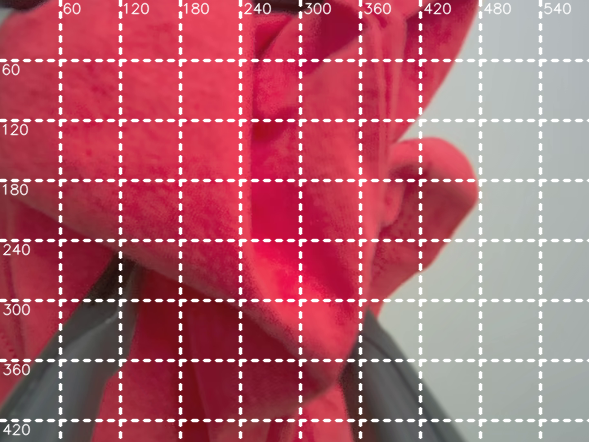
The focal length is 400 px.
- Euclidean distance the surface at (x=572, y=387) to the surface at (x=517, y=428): 0.094m
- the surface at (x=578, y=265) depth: 0.520m
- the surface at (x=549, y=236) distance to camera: 0.531m
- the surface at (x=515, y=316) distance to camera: 0.562m
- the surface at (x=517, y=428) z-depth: 0.576m
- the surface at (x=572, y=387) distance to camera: 0.538m
